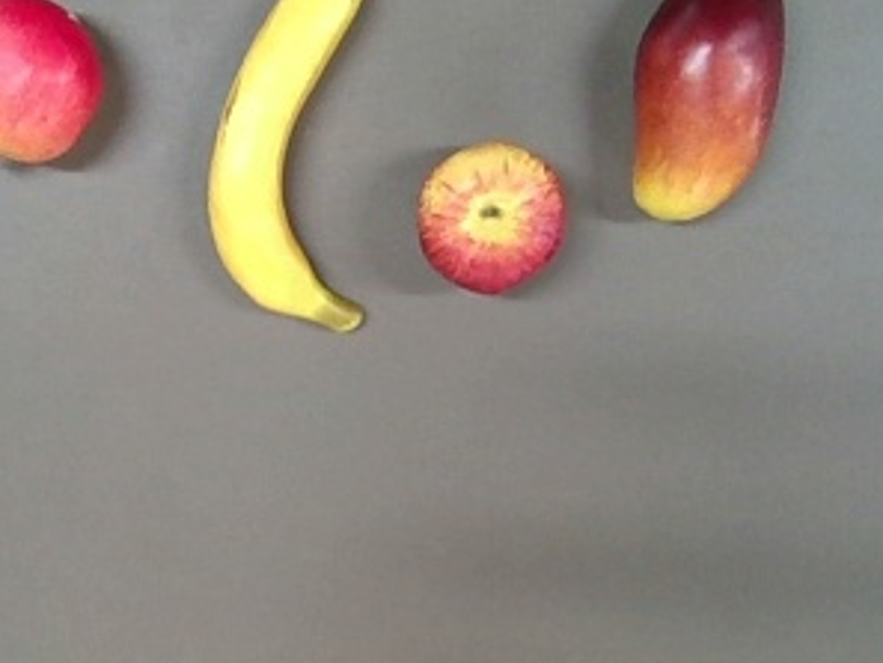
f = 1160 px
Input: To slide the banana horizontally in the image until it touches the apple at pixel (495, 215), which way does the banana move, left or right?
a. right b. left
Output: a.
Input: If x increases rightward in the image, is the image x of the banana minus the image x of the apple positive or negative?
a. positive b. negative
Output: b.
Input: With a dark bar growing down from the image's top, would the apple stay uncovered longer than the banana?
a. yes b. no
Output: a.
